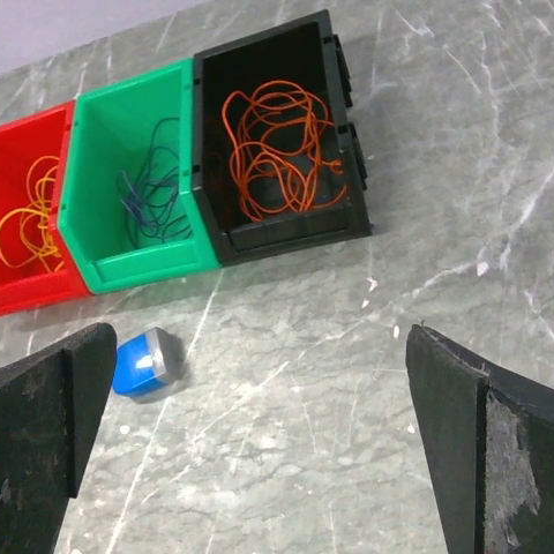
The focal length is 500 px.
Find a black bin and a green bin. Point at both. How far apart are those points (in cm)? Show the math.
Black bin: at (292, 52), depth ~ 42.3 cm
Green bin: at (121, 262), depth ~ 41.0 cm
Gap across the image ~ 22.7 cm
Depth gap = 42.3 - 41.0 = 1.3 cm
Distance = sqrt(gap across the image**2 + depth gap**2) = sqrt(22.7**2 + 1.3**2) = 22.7 cm
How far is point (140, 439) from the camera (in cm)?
39.4
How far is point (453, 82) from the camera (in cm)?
42.6
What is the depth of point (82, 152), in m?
0.44
